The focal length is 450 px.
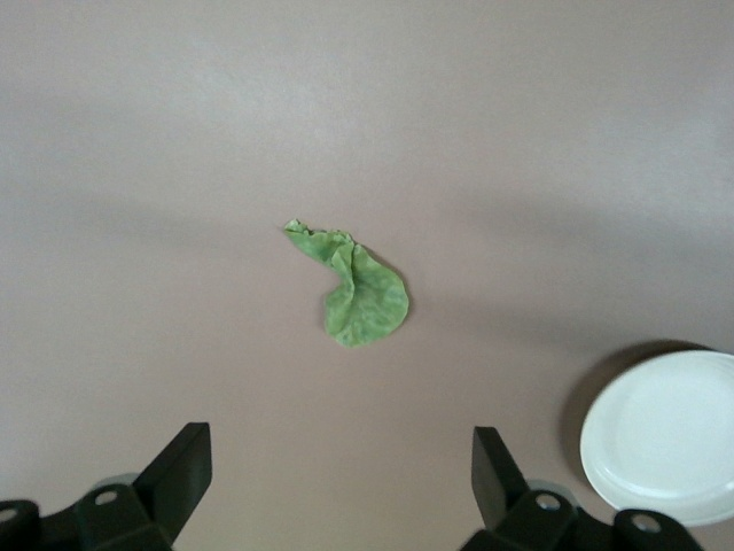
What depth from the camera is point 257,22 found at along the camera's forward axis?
1.321 ft

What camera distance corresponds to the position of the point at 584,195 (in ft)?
1.351

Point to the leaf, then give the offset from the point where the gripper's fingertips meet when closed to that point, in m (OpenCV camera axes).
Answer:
(358, 296), offset (-0.002, -0.046, 0.288)

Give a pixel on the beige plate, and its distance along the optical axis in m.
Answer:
[671,436], 0.452 m

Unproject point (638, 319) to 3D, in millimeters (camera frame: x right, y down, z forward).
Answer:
(264, 39, 435)

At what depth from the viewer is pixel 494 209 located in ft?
1.389

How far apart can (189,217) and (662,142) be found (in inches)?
17.93

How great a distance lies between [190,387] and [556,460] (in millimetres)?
419

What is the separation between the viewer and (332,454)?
51.4 centimetres

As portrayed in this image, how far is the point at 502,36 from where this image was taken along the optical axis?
385mm

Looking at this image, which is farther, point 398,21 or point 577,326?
point 577,326

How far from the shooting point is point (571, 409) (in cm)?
46.7

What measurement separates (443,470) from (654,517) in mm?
437

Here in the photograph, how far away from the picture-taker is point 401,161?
42.1cm

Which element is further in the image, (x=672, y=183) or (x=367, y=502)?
(x=367, y=502)

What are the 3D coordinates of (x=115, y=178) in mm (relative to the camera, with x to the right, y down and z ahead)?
(-264, -105, 455)

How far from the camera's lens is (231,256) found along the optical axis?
1.523 ft

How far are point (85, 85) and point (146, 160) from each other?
89 millimetres

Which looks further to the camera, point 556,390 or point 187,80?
point 556,390
